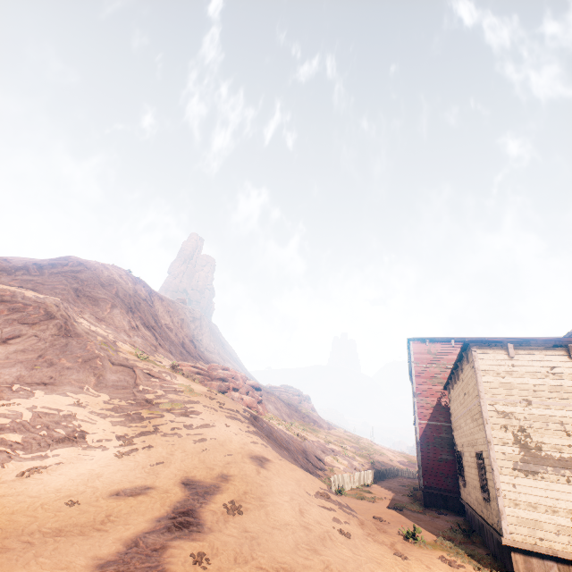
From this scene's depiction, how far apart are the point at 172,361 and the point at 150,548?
29.3 metres

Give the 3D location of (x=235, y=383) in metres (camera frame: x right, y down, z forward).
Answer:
(-5.79, 11.23, 32.81)

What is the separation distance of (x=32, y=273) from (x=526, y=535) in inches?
1750

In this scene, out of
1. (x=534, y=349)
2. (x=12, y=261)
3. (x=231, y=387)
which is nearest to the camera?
(x=534, y=349)

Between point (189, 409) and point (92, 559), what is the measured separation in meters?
11.5

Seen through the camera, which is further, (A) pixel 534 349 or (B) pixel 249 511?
(A) pixel 534 349

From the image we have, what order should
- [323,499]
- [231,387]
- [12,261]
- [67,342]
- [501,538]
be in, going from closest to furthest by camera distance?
1. [501,538]
2. [323,499]
3. [67,342]
4. [231,387]
5. [12,261]

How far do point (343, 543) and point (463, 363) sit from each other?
9.10 metres

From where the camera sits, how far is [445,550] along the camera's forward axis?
33.8 feet

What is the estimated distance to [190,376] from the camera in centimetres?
2555

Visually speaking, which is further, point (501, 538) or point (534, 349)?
point (534, 349)

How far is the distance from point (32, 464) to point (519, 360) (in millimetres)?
18185

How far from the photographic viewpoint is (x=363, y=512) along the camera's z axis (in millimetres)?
14477

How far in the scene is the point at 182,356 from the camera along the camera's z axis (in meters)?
45.5

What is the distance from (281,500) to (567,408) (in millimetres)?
10130

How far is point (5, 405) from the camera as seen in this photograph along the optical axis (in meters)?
13.0

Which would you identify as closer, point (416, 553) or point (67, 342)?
point (416, 553)

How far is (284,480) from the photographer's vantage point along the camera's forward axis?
463 inches

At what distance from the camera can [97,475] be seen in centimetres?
990

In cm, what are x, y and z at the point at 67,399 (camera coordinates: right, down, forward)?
(-1154, 597, 1511)

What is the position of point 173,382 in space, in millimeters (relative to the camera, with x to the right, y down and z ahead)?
(-8254, 7070, 21047)

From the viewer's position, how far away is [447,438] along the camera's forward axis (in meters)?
19.4

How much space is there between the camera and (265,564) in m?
6.42
